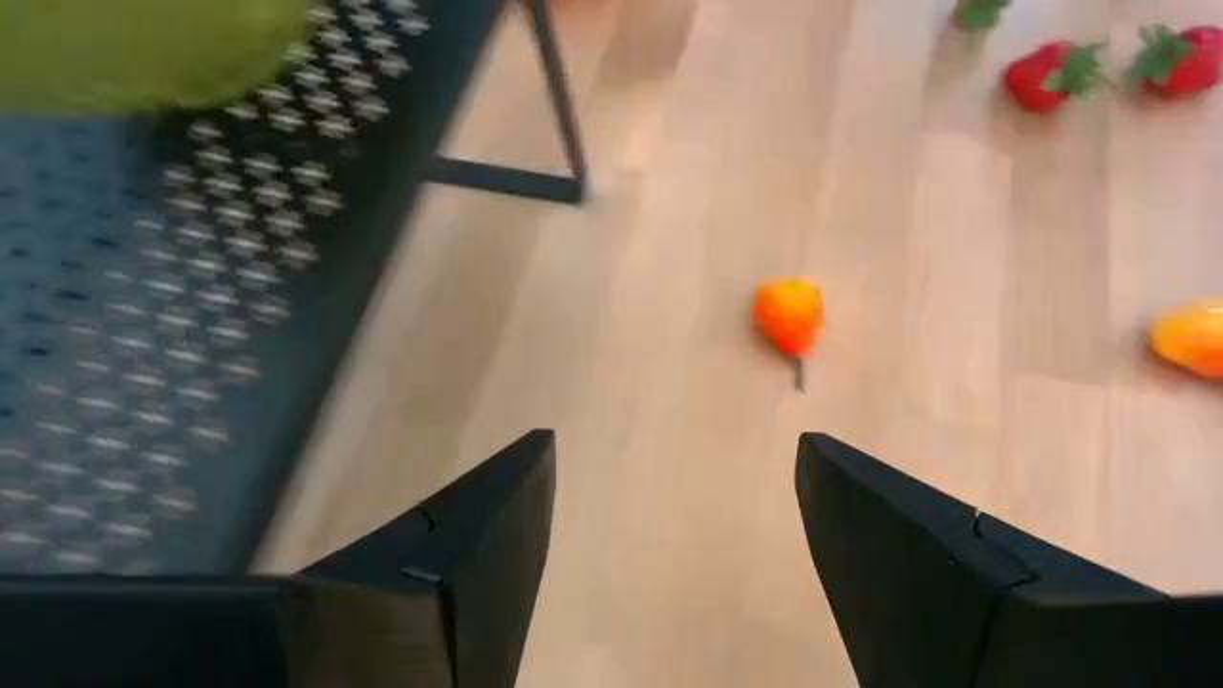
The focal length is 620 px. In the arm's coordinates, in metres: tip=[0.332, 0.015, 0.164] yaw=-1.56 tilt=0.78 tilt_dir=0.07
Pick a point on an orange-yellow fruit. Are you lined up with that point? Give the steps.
Orange-yellow fruit: at (1187, 331)
Going straight down, the gripper lands at: (667, 563)
Offset right in the picture ≈ 0.224 m
Offset up in the picture ≈ 0.088 m
Picture right, in the arm's axes = (cos(yaw), sin(yaw)) = (cos(-1.56), sin(-1.56)) = (0.011, -1.000)
Picture up, in the arm's axes = (-sin(yaw), cos(yaw)) = (1.000, 0.011)
Move = offset right · picture right + offset up · picture up = 0.224 · (0.011, -1.000) + 0.088 · (1.000, 0.011) = (0.090, -0.223) m
Goal = tip + move = (0.332, 0.015) + (0.090, -0.223) = (0.422, -0.208) m
Distance to move = √(0.090² + (-0.223)²) = 0.240 m
Lined up (within 0.02 m)? 0.240 ≥ 0.02, so no
